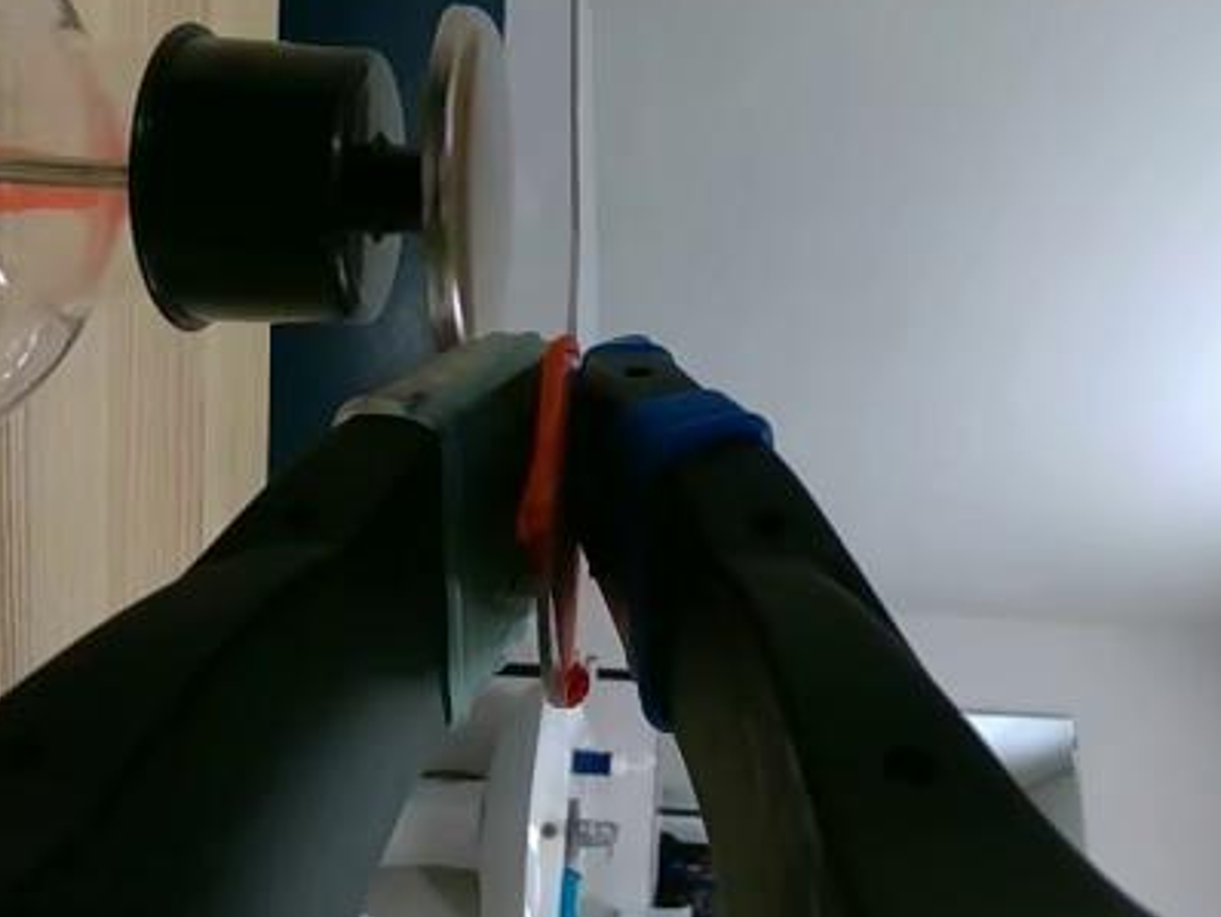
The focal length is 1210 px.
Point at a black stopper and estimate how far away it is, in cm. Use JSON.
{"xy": [277, 182], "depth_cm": 14.0}
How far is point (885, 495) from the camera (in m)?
2.056
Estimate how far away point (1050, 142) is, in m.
1.281
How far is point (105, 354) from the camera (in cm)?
37.5
